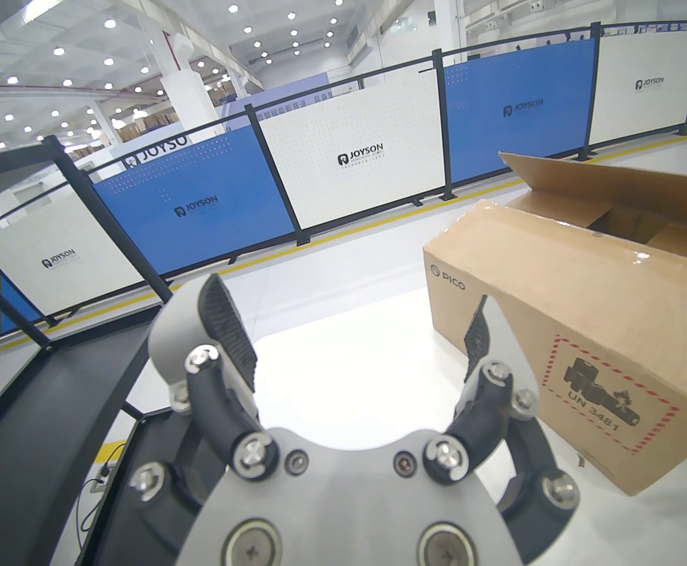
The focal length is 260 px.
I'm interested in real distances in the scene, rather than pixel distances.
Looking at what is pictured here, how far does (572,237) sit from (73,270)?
3.25 m

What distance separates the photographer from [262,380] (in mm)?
464

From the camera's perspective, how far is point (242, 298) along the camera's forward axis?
6.488ft

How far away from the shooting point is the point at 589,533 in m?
0.20

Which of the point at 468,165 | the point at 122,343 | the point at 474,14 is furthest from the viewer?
the point at 474,14

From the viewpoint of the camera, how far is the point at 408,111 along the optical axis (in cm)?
205.5

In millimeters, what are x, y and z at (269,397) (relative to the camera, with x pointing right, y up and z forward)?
(-137, -194, 429)

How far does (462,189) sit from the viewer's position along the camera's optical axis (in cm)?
251.5

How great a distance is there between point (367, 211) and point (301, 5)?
5.90 m

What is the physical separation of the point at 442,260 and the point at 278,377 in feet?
1.12

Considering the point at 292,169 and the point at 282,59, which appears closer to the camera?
the point at 292,169

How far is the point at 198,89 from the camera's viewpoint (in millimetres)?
4177

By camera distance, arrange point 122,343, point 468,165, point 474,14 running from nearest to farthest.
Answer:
point 122,343 < point 468,165 < point 474,14

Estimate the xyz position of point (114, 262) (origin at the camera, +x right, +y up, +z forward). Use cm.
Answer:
(-209.6, 18.7, 216.9)

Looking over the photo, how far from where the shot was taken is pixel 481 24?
504.3 centimetres

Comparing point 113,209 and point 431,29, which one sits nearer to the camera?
point 113,209

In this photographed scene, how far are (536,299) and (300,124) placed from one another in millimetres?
2279

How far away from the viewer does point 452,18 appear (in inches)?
182.43

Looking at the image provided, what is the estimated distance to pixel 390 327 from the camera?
0.48 metres

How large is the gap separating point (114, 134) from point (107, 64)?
4.242 feet

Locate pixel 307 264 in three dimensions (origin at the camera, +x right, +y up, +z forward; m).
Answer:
(-0.351, 0.158, 2.134)

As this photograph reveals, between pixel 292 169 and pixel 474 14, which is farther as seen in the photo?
pixel 474 14

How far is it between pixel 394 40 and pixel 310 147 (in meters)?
5.22
